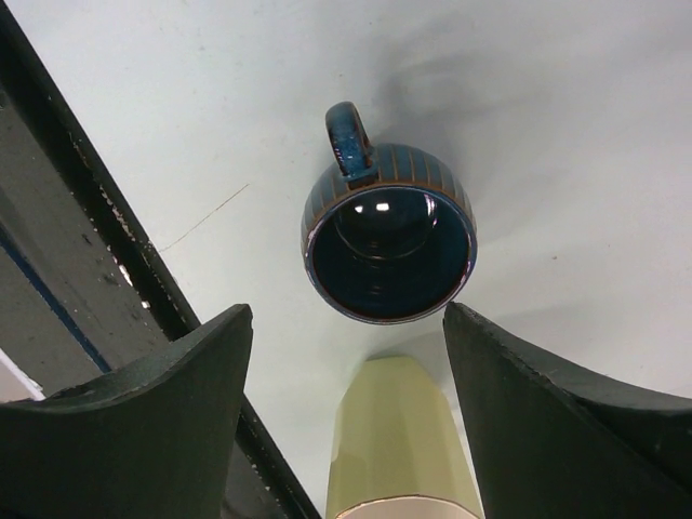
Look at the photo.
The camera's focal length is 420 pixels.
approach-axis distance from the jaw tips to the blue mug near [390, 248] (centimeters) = 8
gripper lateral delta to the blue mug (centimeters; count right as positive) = 3
